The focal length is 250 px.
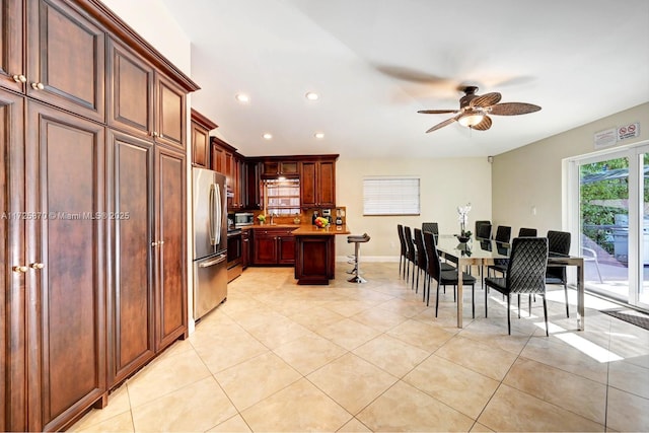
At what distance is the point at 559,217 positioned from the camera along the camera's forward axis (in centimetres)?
415

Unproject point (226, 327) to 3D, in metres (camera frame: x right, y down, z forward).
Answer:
(-1.07, 1.20, 2.70)

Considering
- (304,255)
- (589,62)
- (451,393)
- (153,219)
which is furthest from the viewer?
(304,255)

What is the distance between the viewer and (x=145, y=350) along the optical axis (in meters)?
1.91

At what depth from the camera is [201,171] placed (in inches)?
109

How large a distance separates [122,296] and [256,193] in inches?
169

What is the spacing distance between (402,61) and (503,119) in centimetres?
247

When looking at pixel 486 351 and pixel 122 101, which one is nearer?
pixel 122 101

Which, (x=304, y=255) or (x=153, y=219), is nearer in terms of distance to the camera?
(x=153, y=219)

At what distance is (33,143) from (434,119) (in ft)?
15.5

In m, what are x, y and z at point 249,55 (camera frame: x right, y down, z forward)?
(-0.87, -1.89, 2.90)

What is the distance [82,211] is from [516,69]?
4.14m

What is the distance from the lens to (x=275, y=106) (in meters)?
4.01

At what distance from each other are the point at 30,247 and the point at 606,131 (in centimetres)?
587

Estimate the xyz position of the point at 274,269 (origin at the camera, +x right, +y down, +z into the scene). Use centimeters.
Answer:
(-109, 114, 537)

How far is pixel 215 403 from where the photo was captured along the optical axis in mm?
1626

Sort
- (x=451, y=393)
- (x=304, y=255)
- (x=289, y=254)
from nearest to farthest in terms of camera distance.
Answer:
(x=451, y=393) → (x=304, y=255) → (x=289, y=254)

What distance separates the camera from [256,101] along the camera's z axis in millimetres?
3877

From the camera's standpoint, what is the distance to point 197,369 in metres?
1.97

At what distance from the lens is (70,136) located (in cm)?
138

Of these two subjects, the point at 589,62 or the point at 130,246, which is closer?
the point at 130,246

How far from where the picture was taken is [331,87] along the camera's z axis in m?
3.53

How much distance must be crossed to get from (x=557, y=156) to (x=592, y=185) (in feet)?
2.26
